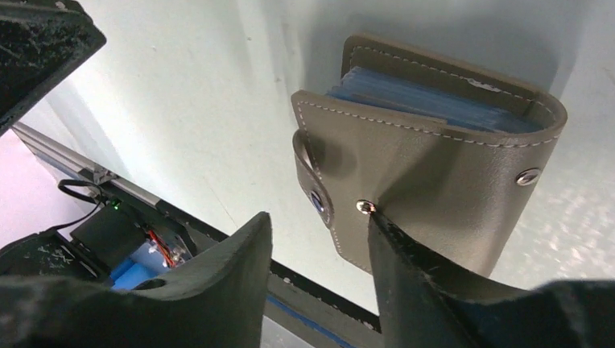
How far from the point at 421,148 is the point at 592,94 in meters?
0.04

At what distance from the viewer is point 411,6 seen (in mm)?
98

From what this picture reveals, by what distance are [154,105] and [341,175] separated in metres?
0.15

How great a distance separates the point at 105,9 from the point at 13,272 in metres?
0.28

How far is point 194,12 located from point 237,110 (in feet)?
0.16

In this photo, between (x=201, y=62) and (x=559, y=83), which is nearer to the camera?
(x=559, y=83)

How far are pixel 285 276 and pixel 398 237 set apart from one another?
196mm

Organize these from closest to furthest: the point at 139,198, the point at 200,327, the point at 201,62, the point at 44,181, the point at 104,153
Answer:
the point at 200,327, the point at 201,62, the point at 104,153, the point at 139,198, the point at 44,181

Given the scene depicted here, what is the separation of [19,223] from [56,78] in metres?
0.64

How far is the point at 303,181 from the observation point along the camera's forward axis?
148mm

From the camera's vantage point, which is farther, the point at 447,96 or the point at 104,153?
the point at 104,153

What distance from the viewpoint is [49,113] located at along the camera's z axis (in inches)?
14.88

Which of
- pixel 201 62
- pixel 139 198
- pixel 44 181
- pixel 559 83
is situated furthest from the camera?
pixel 44 181

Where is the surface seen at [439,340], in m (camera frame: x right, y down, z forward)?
(0.024, 0.030, 0.060)

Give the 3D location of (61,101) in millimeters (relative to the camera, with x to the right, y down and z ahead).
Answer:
(-228, -68, 329)

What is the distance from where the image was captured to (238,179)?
0.740 ft

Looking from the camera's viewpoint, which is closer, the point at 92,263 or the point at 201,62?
the point at 201,62

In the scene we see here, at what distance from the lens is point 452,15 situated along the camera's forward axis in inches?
3.66

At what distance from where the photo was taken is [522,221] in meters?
0.12

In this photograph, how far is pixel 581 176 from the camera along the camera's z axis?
9.9cm

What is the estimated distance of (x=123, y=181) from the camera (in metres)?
0.39

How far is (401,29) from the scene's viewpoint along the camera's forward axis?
104mm

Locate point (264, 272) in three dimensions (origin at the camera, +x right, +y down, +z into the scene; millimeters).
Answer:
(-15, 35, 125)
